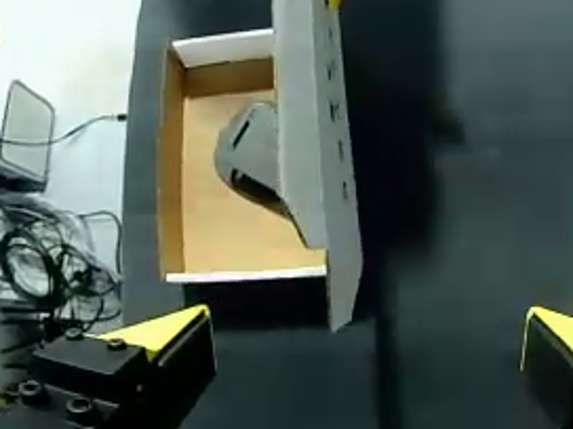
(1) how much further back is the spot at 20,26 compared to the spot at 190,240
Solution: About 102.4 cm
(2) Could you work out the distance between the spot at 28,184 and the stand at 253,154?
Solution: About 101.0 cm
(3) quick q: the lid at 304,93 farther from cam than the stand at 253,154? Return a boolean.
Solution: False
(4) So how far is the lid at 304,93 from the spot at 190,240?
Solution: About 22.5 cm
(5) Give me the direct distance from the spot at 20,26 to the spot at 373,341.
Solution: About 173.4 cm
